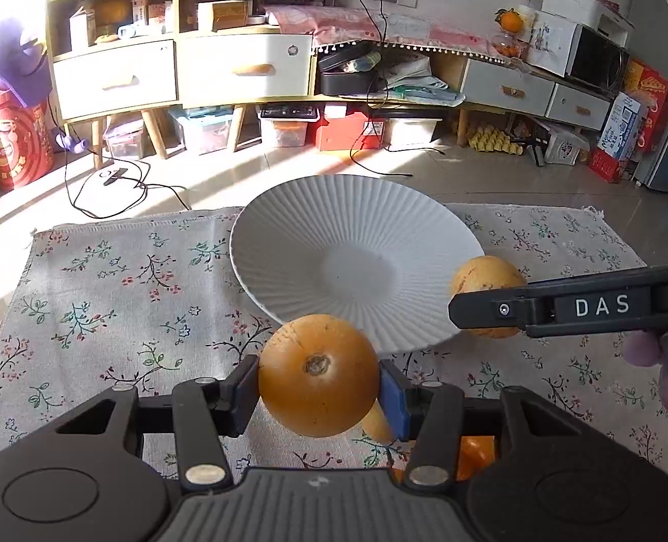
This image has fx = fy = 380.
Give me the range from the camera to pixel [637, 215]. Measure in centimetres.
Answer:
The estimated depth of pixel [637, 215] from the camera is 134.3 cm.
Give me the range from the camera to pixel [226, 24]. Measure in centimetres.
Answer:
The estimated depth of pixel [226, 24] from the camera is 84.0 cm.
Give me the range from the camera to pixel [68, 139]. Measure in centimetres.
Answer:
The estimated depth of pixel [68, 139] from the camera is 91.6 cm.
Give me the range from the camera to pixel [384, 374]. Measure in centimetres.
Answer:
The estimated depth of pixel [384, 374] from the camera is 13.1 cm.
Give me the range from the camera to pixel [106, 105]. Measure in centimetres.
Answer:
The estimated depth of pixel [106, 105] from the camera is 86.0 cm.
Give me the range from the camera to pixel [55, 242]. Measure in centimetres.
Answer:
The estimated depth of pixel [55, 242] from the camera is 29.8 cm.
